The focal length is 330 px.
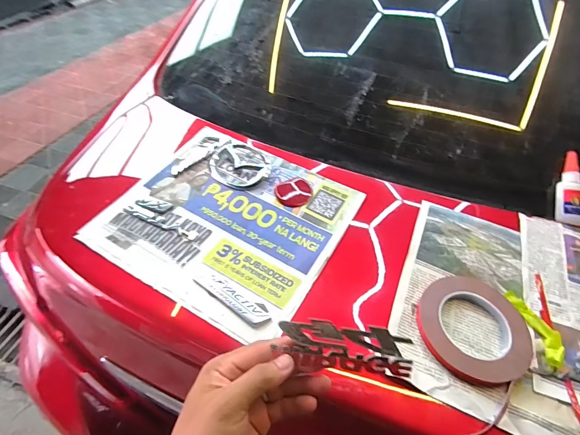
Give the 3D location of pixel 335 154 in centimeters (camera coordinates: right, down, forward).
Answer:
(8.2, -11.1, 58.4)

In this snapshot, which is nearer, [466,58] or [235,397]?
[235,397]

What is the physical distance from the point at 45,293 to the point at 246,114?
459 millimetres

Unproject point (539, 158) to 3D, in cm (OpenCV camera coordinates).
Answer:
(41.6, -9.8, 54.3)

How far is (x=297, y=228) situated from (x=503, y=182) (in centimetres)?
35.6

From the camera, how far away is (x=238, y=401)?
10.09 inches

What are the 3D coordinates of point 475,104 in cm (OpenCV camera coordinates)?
(32.6, -19.9, 57.6)

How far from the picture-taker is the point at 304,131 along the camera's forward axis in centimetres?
60.6

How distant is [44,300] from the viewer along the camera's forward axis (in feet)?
1.832

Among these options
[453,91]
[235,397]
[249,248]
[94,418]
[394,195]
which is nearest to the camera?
[235,397]

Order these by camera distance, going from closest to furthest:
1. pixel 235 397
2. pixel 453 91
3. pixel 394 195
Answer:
pixel 235 397, pixel 394 195, pixel 453 91

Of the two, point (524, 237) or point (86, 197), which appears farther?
point (86, 197)

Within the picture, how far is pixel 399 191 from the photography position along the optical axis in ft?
1.709

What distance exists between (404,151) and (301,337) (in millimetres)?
400

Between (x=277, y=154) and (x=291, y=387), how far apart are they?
373 mm

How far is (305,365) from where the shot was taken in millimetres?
299

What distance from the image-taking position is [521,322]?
39.1 cm

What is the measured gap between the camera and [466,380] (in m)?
0.355

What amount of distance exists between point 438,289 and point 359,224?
13.7 cm

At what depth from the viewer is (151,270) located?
1.422 ft

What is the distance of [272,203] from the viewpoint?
0.509 meters

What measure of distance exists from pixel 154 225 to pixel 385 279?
0.328m

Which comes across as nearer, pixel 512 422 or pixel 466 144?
pixel 512 422
